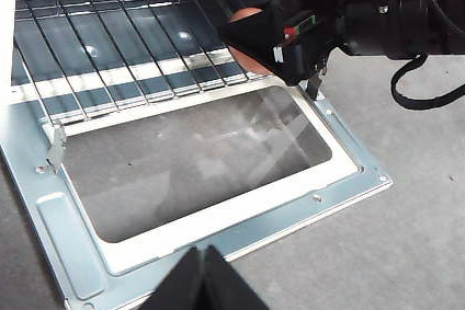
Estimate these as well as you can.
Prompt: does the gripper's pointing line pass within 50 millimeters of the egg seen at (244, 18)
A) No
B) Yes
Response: B) Yes

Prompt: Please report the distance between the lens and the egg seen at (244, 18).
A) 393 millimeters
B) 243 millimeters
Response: A) 393 millimeters

